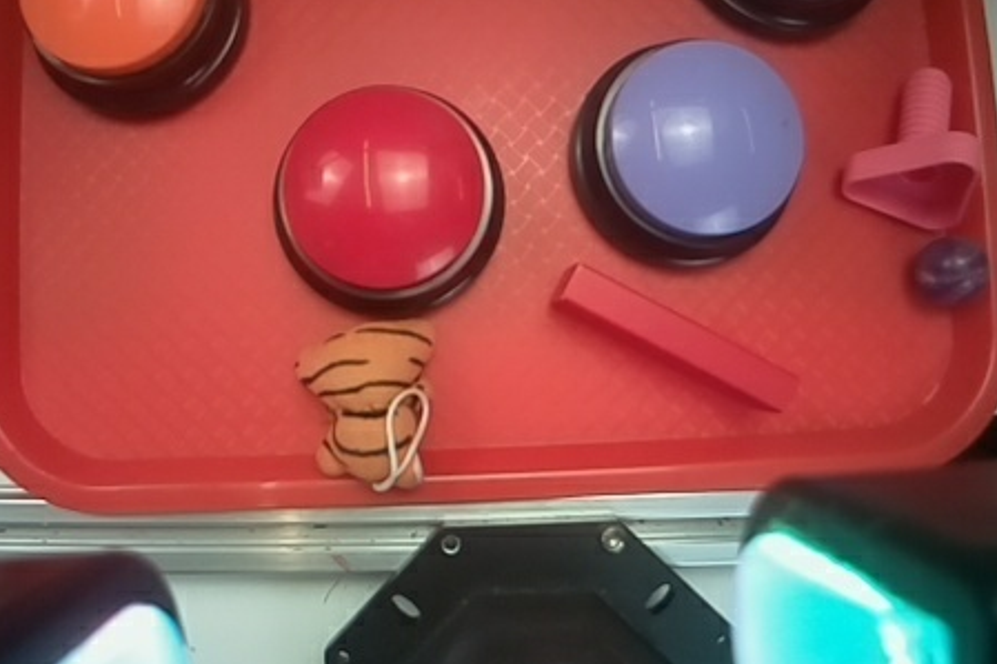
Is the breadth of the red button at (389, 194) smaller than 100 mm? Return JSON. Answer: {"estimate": true}
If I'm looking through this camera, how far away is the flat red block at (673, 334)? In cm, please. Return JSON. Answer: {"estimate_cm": 26.4}
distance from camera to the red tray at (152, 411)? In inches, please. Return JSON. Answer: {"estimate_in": 11.4}
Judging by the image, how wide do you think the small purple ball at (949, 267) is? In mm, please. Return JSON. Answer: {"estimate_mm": 29}
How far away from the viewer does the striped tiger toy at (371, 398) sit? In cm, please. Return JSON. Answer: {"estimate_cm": 25.3}
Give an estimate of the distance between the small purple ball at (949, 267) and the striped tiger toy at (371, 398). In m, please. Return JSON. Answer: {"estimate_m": 0.228}
